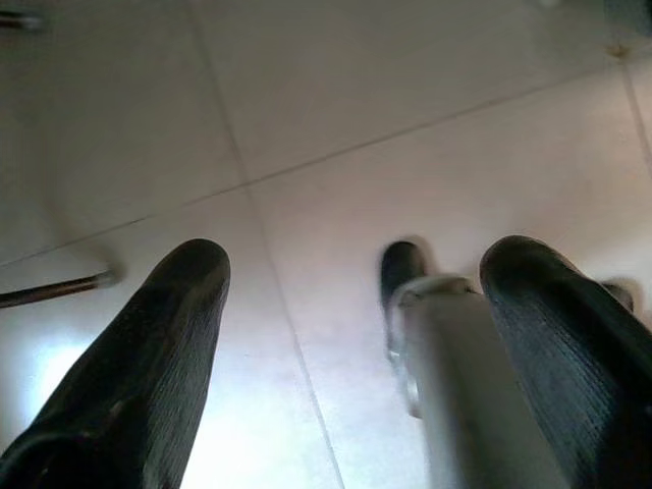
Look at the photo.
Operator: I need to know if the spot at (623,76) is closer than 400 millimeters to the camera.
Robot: No.
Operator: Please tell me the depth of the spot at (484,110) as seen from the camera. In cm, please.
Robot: Somewhere near 58.6 centimeters.
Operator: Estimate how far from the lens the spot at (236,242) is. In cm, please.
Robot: 62.4 centimeters or so.
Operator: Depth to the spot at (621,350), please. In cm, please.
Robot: Depth: 6.1 centimeters.
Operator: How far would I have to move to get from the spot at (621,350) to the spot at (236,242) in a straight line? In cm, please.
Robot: That's roughly 59.2 centimeters.
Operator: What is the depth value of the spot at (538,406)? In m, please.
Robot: Depth: 0.080 meters.
